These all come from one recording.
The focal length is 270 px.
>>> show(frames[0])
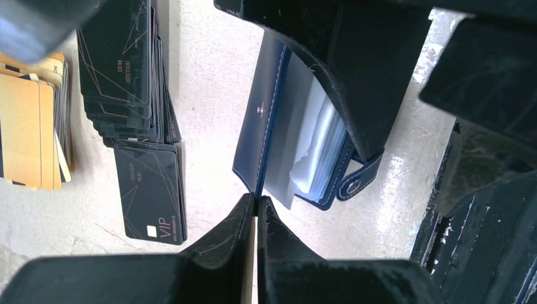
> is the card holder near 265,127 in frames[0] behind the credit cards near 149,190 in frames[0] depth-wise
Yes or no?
No.
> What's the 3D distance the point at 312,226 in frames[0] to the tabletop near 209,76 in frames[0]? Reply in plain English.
Straight-line distance, the point at 312,226 in frames[0] to the tabletop near 209,76 in frames[0]: 5.5 inches.
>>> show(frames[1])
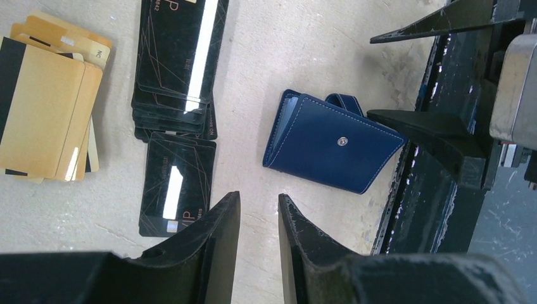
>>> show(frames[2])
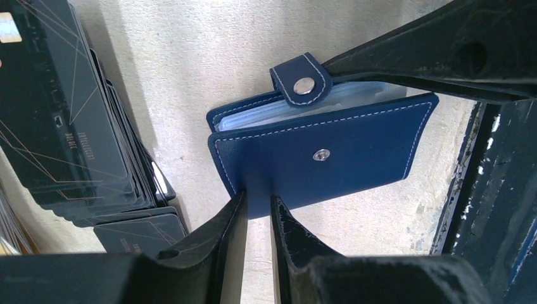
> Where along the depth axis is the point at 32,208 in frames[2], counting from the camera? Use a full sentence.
In camera coordinates, the point at 32,208 in frames[2] has a depth of 6.8 inches.
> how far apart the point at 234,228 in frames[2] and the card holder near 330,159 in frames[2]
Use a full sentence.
The point at 234,228 in frames[2] and the card holder near 330,159 in frames[2] are 2.6 inches apart.
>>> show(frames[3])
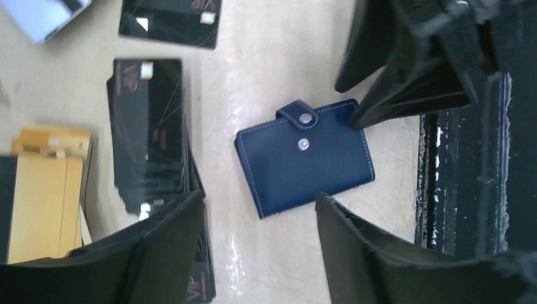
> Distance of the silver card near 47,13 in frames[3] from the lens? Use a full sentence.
In camera coordinates, the silver card near 47,13 in frames[3] has a depth of 8.3 inches.
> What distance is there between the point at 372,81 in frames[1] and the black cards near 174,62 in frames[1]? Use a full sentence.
The distance from the point at 372,81 in frames[1] to the black cards near 174,62 in frames[1] is 7.5 inches.
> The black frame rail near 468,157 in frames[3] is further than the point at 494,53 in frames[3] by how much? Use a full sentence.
The front-to-back separation from the point at 494,53 in frames[3] back to the black frame rail near 468,157 in frames[3] is 4.4 inches.
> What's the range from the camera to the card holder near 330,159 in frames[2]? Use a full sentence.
The camera is separated from the card holder near 330,159 in frames[2] by 5.5 inches.
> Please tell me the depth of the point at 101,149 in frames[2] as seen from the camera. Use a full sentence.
The z-distance from the camera to the point at 101,149 in frames[2] is 5.4 inches.
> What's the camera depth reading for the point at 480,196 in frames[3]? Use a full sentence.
Judging by eye, the point at 480,196 in frames[3] is 9.9 inches from the camera.
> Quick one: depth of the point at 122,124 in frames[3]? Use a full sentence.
The camera sees the point at 122,124 in frames[3] at a depth of 8.3 inches.
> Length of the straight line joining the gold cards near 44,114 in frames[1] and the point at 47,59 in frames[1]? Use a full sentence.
The Euclidean distance from the gold cards near 44,114 in frames[1] to the point at 47,59 in frames[1] measures 1.5 inches.
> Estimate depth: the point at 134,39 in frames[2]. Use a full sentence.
The picture puts the point at 134,39 in frames[2] at a depth of 5.5 inches.
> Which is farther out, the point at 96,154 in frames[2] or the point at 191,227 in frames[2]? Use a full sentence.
Of the point at 96,154 in frames[2] and the point at 191,227 in frames[2], the more distant from the viewpoint is the point at 191,227 in frames[2].
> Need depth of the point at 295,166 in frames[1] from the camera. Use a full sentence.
Seen from the camera, the point at 295,166 in frames[1] lies at a depth of 9.6 inches.
